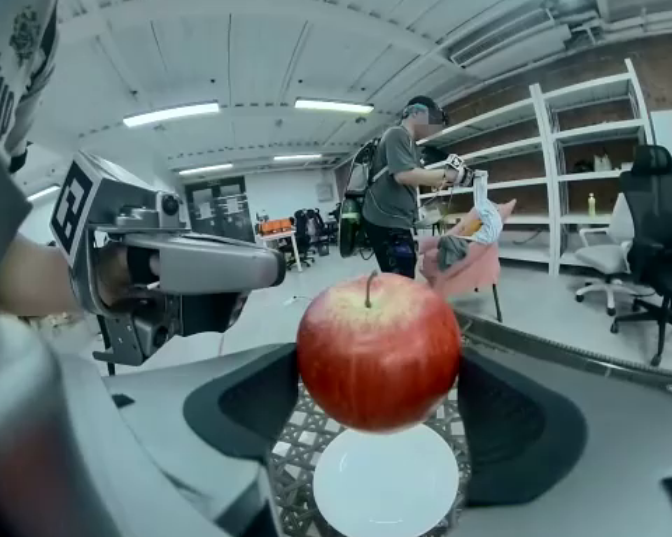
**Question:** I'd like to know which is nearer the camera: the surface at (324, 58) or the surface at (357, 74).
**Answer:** surface at (324, 58)

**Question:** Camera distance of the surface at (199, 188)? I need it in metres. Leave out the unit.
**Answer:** 4.75

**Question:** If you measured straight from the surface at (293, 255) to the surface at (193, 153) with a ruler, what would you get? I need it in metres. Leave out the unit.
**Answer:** 2.85

